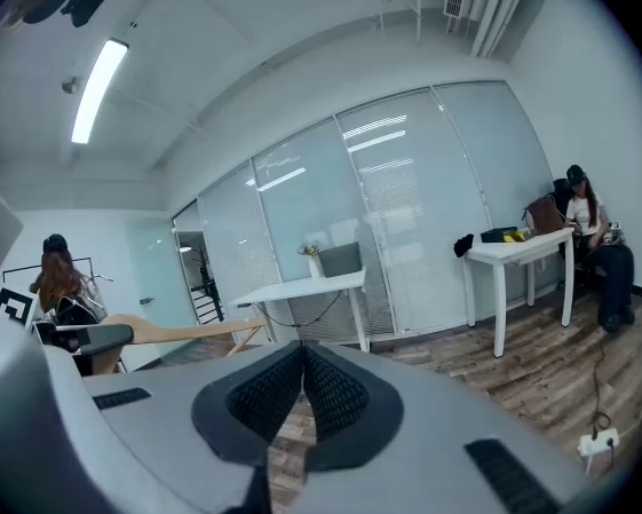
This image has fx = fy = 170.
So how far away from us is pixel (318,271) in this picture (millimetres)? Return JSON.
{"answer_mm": 1622}
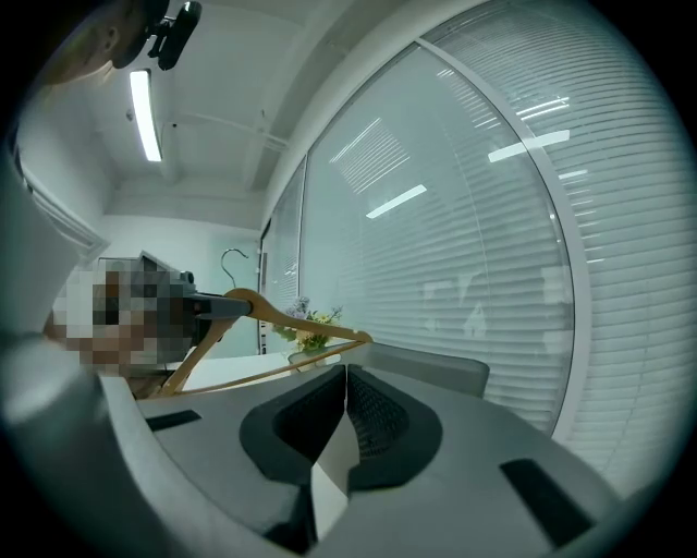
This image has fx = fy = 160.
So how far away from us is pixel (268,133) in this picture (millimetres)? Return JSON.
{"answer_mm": 1522}
